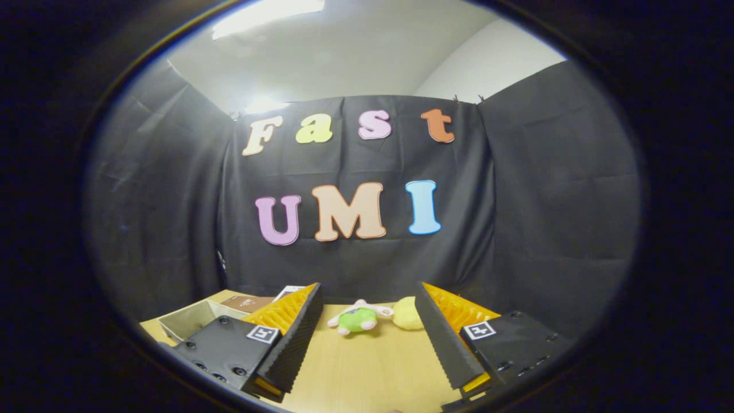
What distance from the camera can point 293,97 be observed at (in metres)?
2.23

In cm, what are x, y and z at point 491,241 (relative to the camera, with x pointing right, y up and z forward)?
(69.3, -18.2, 92.6)

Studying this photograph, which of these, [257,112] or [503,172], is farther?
[257,112]

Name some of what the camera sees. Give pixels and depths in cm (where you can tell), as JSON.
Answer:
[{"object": "plush toy", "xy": [356, 318], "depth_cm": 51.8}, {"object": "soft-looking yellow ball", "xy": [407, 312], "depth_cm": 54.0}, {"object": "box", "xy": [191, 323]}, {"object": "table", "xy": [367, 367]}]

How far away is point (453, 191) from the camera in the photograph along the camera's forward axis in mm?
976

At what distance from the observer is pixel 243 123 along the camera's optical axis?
42.97 inches

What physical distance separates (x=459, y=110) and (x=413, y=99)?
34.3 centimetres

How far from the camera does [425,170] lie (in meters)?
1.02

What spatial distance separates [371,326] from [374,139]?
1074 millimetres

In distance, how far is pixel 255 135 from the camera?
3.529ft

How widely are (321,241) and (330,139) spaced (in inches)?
27.44

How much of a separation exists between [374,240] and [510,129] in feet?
3.60

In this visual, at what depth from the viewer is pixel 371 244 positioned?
98.2 centimetres

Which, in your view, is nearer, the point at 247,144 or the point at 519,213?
the point at 519,213

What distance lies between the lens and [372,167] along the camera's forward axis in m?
1.03

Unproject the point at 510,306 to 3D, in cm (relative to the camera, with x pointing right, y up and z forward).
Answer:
(74.7, -56.9, 67.9)

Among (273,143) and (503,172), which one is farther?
(273,143)

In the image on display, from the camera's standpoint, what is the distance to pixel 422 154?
40.38 inches
